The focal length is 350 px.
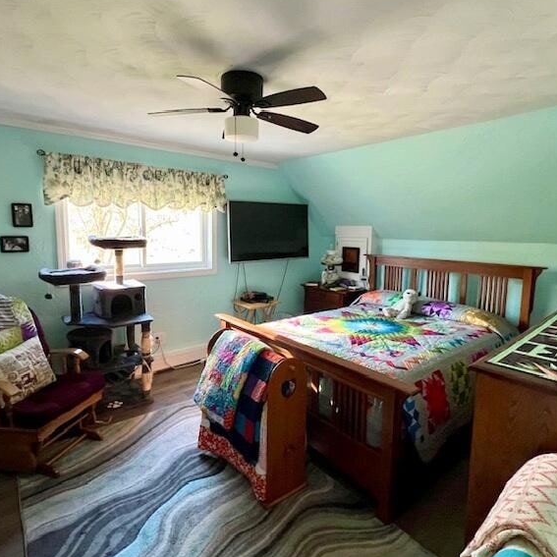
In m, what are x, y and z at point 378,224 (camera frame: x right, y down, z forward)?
(1.19, -0.65, 4.21)

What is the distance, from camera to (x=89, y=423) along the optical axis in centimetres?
258

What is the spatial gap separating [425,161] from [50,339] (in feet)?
12.0

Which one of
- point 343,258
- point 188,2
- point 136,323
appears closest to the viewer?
point 188,2

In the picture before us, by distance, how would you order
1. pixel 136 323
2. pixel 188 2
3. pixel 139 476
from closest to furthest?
pixel 188 2 < pixel 139 476 < pixel 136 323

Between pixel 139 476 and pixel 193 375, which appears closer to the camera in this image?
pixel 139 476

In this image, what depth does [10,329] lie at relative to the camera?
2.35 m

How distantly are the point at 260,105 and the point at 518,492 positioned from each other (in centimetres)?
184

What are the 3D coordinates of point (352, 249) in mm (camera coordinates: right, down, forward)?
(955, -388, 4592)

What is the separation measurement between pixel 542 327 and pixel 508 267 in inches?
54.9

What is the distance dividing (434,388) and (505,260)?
2004mm

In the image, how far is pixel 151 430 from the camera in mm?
2602

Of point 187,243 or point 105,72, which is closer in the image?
point 105,72

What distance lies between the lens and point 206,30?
1427mm

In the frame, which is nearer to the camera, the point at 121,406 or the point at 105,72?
the point at 105,72

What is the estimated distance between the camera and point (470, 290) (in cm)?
365

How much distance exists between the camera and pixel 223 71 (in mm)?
1790

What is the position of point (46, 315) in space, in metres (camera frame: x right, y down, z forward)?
(-2.00, 0.32, 3.01)

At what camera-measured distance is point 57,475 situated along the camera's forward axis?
208cm

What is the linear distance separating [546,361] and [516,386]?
27cm

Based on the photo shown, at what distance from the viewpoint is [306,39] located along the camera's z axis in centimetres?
150

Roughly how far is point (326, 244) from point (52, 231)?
132 inches

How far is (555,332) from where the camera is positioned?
1.96 m
